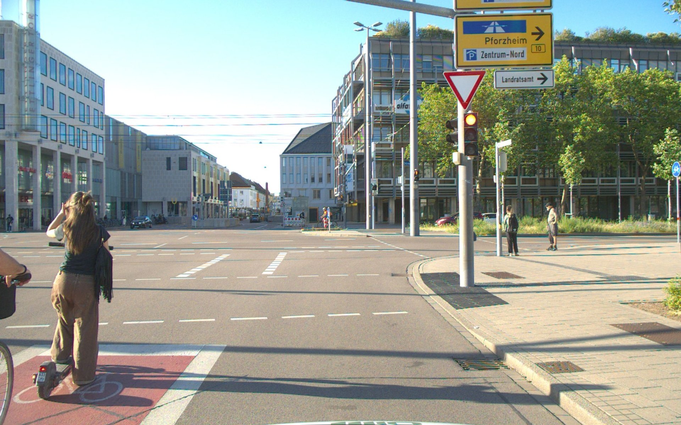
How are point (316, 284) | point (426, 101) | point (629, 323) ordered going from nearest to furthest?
point (629, 323), point (316, 284), point (426, 101)

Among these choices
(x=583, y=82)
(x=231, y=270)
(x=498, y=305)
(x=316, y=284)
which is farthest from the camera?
(x=583, y=82)

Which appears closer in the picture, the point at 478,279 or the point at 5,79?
the point at 478,279

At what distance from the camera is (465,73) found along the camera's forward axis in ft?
36.8

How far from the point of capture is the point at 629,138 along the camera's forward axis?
206 ft

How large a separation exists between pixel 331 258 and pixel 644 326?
11843 mm

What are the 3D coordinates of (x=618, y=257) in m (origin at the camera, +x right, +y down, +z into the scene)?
(7.94, 1.34, 16.73)

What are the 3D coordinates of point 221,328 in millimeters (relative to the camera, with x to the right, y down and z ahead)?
(-1595, 1461, 7309)

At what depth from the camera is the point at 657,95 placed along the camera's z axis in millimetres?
57127

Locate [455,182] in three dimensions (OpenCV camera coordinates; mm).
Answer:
(12820, -3007, 66825)

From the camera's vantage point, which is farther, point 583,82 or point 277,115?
point 583,82

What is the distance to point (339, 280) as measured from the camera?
1233cm

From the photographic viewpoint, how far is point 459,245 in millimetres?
23687

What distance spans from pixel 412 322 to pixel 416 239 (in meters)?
18.9

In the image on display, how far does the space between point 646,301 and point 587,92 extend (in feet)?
182

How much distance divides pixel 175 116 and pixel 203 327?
2786cm

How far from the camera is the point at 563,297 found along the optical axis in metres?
9.38

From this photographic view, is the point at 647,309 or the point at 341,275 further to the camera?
the point at 341,275

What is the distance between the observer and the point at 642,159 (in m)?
69.7

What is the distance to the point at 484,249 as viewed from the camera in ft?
71.7

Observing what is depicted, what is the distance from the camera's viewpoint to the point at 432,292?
35.0 ft

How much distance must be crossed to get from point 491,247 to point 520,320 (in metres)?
15.4

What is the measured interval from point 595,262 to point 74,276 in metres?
13.7
